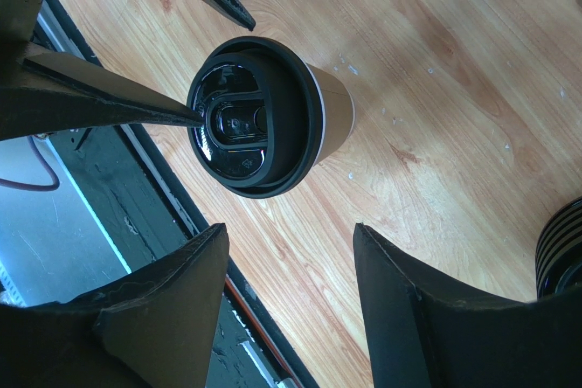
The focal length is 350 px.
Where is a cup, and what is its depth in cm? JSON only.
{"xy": [275, 106], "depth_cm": 16.6}
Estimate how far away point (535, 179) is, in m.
0.22
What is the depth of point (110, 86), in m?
0.13
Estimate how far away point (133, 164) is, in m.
0.40
